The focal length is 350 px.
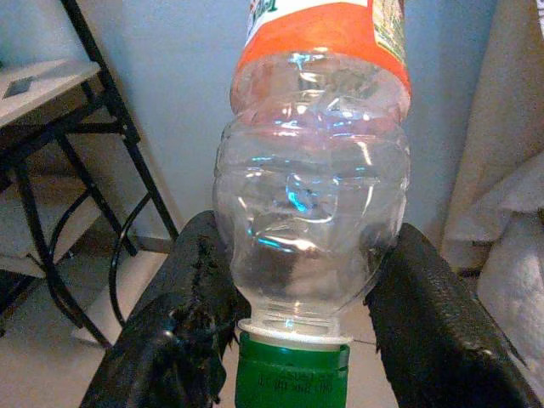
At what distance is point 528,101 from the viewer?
42.4cm

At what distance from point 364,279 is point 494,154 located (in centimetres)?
52.3

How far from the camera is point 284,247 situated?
73mm

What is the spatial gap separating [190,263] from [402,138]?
58 millimetres

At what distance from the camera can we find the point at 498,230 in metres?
0.476

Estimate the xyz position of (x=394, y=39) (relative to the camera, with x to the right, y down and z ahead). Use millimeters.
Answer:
(31, -41, 87)

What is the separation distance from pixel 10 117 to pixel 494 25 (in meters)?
0.719

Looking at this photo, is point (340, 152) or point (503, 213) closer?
point (340, 152)

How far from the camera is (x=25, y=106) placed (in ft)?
1.817

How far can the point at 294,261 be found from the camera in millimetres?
73

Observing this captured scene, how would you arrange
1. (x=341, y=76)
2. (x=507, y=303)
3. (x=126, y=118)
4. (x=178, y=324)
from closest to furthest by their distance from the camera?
1. (x=178, y=324)
2. (x=341, y=76)
3. (x=507, y=303)
4. (x=126, y=118)

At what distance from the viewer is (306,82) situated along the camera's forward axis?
0.080 metres

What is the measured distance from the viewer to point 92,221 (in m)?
0.947

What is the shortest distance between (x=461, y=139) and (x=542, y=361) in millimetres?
393

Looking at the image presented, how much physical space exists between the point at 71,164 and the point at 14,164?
41.3 centimetres

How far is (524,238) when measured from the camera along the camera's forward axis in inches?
16.75

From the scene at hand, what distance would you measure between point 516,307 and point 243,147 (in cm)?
48.2

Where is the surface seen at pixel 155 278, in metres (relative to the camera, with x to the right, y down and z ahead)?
(-0.023, 0.015, 0.068)

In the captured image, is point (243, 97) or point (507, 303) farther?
point (507, 303)

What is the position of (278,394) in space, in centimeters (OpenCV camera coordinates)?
(0.1, 3.9, 7.0)

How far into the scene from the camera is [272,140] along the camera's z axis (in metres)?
0.076

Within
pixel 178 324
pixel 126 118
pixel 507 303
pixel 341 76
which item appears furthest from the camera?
pixel 126 118

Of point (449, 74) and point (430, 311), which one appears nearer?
point (430, 311)
